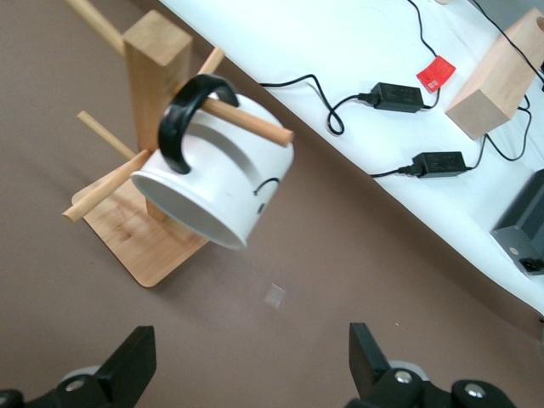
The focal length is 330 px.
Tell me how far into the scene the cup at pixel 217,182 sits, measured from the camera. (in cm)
Somewhere near 20.6 cm.
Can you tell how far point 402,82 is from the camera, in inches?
Roughly 28.4 in.
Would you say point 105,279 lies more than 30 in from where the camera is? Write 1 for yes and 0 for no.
0
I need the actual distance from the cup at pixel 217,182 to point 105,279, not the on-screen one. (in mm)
That's roughly 305 mm.
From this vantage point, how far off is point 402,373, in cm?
It's 10.5 cm away.
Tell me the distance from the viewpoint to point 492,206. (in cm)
Close to 70.0 cm.
